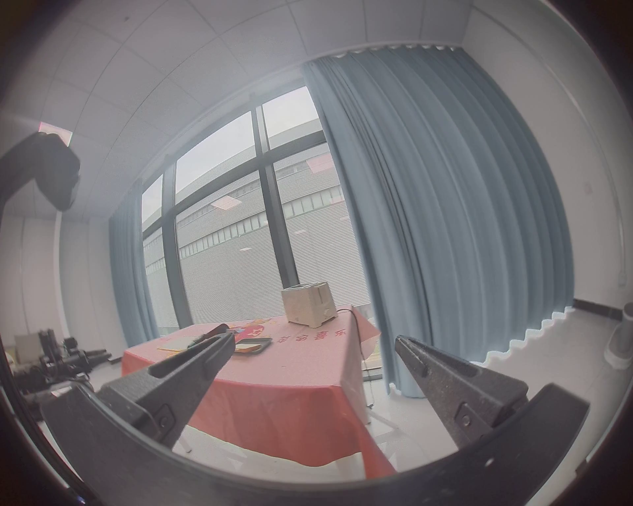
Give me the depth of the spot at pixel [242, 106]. Roughly 53.9 inches from the viewpoint.
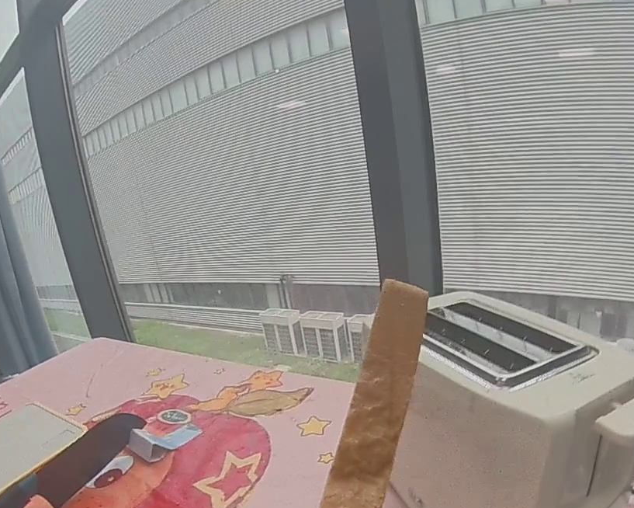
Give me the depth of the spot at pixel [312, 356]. Roughly 42.2 inches from the viewpoint.
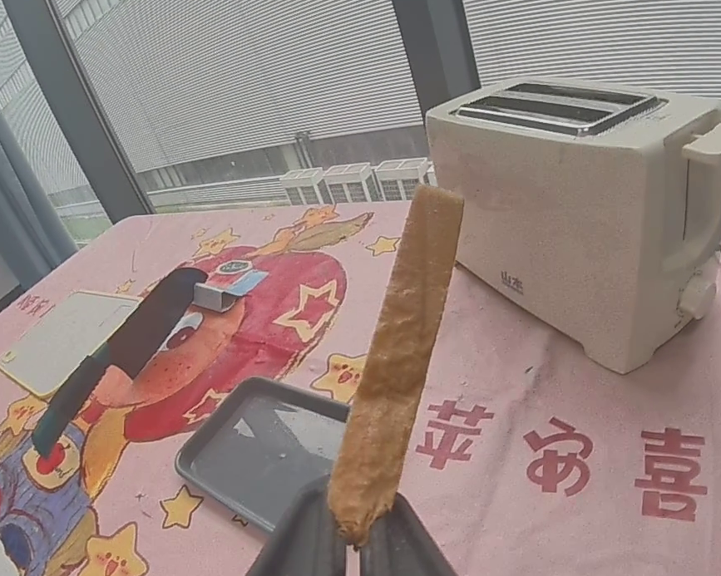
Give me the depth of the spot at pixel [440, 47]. Roughly 28.2 inches from the viewpoint.
